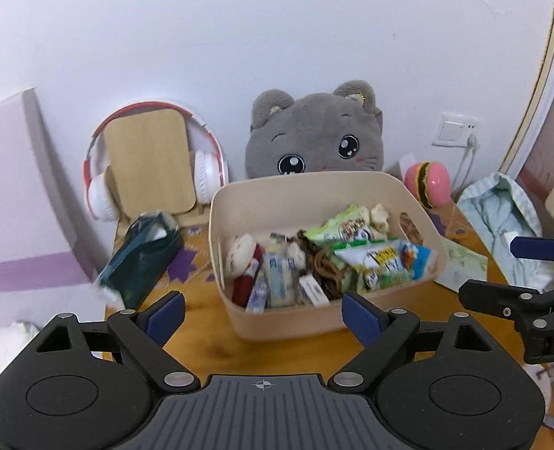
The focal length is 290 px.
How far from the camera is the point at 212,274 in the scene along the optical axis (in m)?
0.436

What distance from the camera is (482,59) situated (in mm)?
442

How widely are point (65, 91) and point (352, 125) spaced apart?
477 millimetres

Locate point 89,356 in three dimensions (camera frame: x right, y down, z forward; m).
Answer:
(-0.051, 0.036, 0.060)

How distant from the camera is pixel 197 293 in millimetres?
411

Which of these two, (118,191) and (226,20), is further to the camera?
(118,191)

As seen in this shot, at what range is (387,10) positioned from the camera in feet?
1.169

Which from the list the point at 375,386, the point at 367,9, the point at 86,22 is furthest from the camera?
the point at 367,9

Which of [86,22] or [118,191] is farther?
[118,191]

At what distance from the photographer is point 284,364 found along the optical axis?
1.138ft

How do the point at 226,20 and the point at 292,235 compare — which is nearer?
the point at 226,20

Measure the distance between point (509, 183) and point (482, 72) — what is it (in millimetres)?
293

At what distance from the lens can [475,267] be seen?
466mm

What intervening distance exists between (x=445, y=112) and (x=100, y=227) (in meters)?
0.800

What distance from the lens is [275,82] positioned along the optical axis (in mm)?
424

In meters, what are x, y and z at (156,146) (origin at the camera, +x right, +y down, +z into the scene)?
(-0.187, -0.123, 0.412)

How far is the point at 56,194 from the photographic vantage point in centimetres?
39.4

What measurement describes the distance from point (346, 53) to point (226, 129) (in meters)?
0.245

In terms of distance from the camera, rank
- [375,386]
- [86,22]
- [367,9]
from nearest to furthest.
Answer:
[375,386], [86,22], [367,9]

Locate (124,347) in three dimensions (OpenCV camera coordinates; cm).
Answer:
(-4.5, 3.7, 7.2)

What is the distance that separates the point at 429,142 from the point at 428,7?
32.2 centimetres

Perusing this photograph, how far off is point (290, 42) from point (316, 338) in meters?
0.439

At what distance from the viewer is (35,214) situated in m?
0.368
